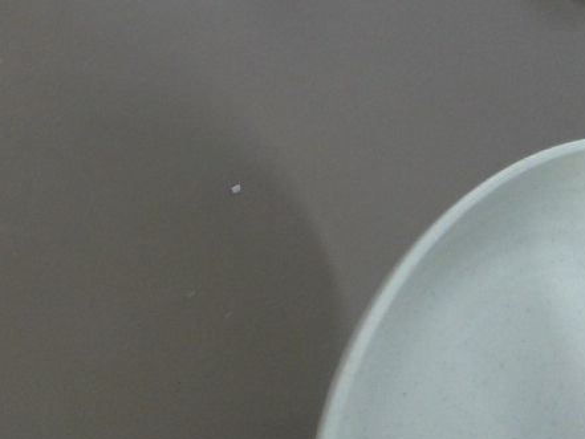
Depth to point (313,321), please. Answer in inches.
Around 11.4 inches

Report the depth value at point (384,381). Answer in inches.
Around 6.9 inches

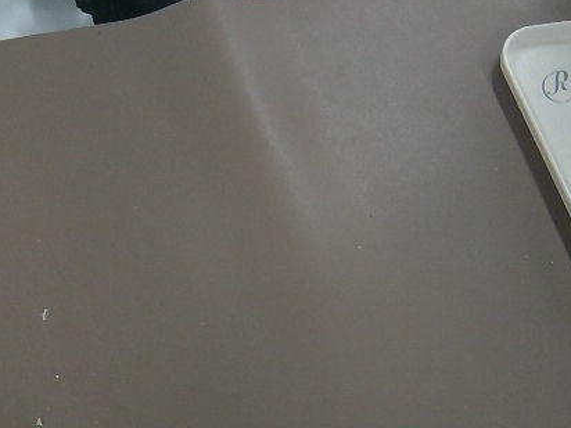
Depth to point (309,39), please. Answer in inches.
Around 18.8 inches

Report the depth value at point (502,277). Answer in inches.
Around 16.0 inches

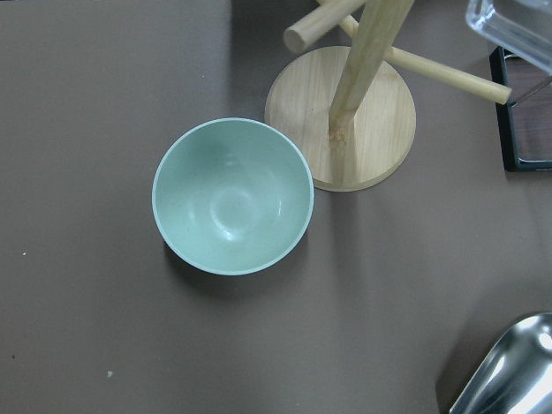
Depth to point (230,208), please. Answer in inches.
Around 15.2 inches

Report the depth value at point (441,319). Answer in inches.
Around 14.9 inches

